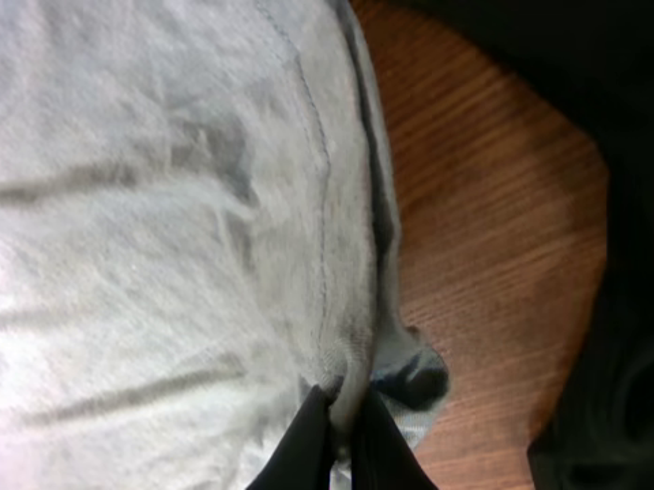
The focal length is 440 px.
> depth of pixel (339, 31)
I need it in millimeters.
123
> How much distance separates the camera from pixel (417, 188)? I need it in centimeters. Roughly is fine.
13
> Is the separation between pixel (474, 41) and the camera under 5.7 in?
Yes
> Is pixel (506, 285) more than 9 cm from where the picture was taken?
Yes
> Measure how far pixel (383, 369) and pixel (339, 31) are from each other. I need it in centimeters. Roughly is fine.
12
